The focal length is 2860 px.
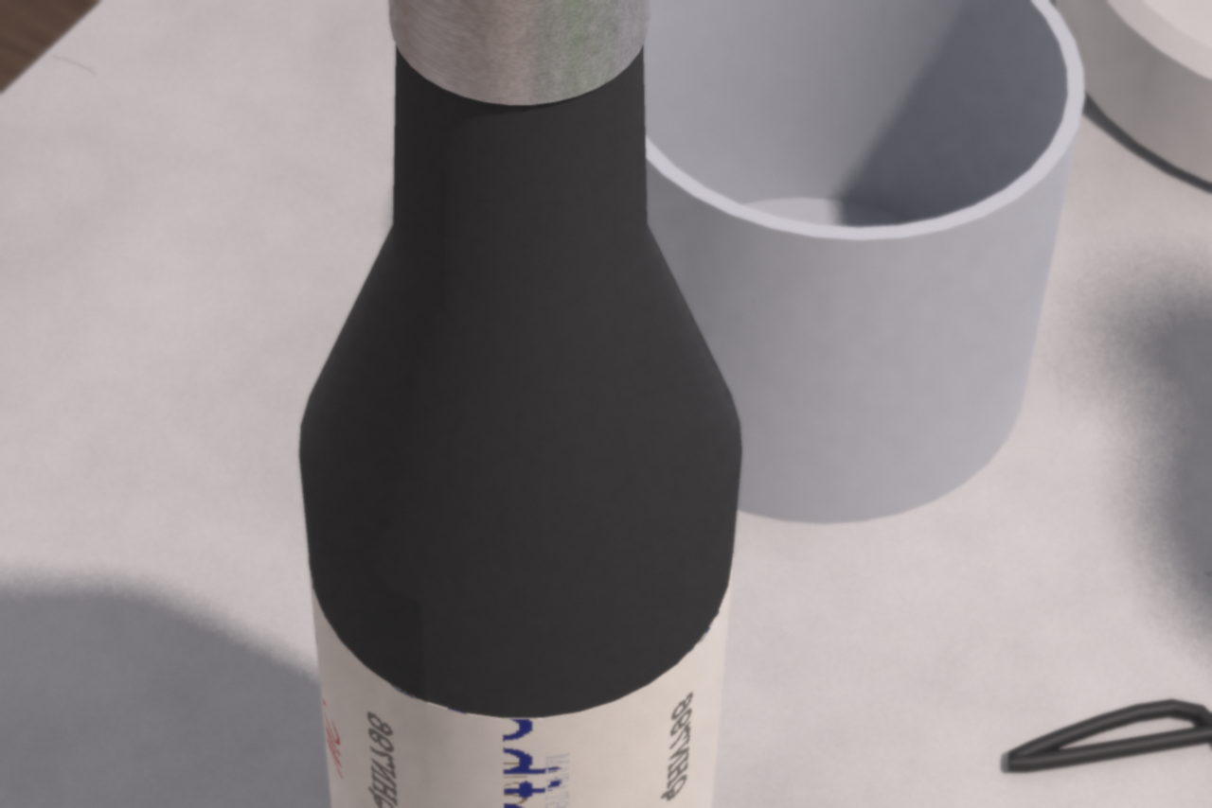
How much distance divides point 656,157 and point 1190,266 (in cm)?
14.9

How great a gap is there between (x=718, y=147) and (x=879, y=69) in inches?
1.46

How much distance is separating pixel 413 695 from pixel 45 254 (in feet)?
0.785

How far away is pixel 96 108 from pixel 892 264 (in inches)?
8.23

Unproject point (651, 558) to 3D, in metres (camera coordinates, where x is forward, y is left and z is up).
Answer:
(0.370, -0.006, -0.020)

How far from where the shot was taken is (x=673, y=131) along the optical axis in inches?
22.64

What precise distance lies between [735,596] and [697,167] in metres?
0.097

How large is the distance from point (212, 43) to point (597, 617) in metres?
0.303

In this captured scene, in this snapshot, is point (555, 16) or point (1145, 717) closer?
point (555, 16)

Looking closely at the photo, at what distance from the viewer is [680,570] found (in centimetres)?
37.5

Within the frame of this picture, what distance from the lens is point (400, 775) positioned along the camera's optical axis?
15.91 inches

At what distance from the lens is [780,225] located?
49.6 centimetres

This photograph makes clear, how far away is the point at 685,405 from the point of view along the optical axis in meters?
0.367

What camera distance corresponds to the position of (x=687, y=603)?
383 mm

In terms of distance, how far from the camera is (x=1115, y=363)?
0.583 m

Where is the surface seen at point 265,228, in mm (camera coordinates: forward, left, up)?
(603, 72, 37)

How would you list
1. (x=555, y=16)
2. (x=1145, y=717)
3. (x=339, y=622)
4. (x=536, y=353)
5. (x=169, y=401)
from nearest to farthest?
(x=555, y=16) → (x=536, y=353) → (x=339, y=622) → (x=1145, y=717) → (x=169, y=401)

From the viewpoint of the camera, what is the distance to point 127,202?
1.992 feet

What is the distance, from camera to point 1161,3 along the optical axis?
603mm

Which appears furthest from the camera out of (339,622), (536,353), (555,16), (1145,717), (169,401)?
(169,401)

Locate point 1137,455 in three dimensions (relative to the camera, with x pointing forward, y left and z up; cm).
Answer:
(56.7, -10.5, -1.0)

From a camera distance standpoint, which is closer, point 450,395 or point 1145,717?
point 450,395
